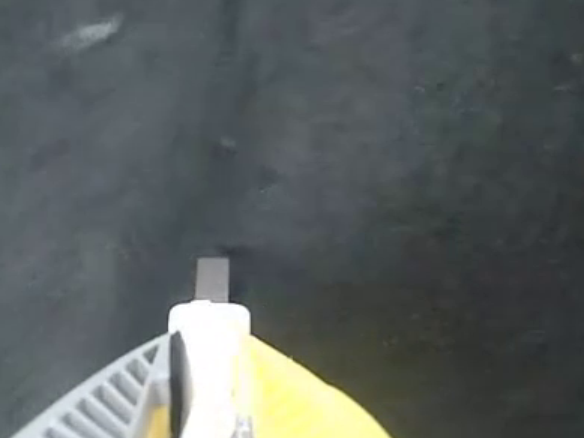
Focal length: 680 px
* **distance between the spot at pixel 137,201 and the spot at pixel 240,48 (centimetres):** 4
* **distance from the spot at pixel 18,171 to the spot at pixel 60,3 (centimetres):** 3
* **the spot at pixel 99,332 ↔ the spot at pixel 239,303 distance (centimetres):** 3
